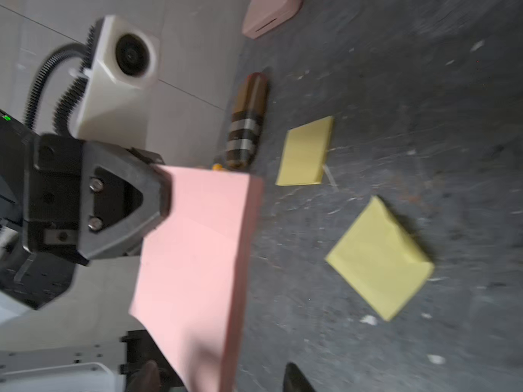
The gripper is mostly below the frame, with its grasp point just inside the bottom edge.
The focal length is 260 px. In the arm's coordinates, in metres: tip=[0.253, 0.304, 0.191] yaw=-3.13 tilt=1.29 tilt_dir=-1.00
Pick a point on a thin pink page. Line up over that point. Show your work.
Thin pink page: at (188, 306)
Where the gripper would land: (225, 374)
Error right in the picture ~ -0.002 m
Error up in the picture ~ 0.022 m
Picture right, in the arm's axes = (cos(yaw), sin(yaw)) = (cos(-3.13), sin(-3.13)) = (-1.000, -0.012)
Picture up, in the arm's axes = (-sin(yaw), cos(yaw)) = (0.012, -1.000)
Move = error right * picture right + error up * picture up = -0.002 * (-1.000, -0.012) + 0.022 * (0.012, -1.000) = (0.002, -0.022) m
Goal = tip + move = (0.253, 0.304) + (0.002, -0.022) = (0.255, 0.282) m
Length of the move = sqrt(0.002**2 + (-0.022)**2) = 0.022 m
Lined up before moving (within 0.02 m)? 0.022 >= 0.02, so no
